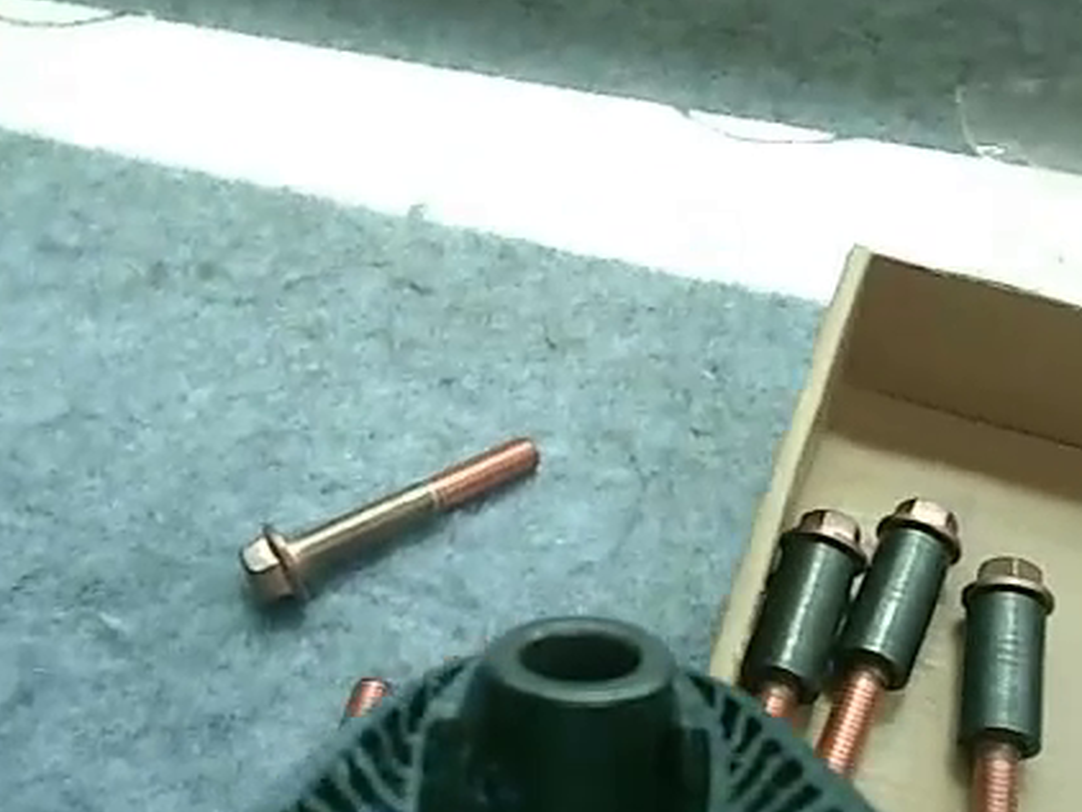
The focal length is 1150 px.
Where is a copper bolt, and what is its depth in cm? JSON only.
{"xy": [280, 562], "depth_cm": 26.4}
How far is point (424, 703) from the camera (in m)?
0.120
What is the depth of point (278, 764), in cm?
25.3
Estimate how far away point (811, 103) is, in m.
0.386
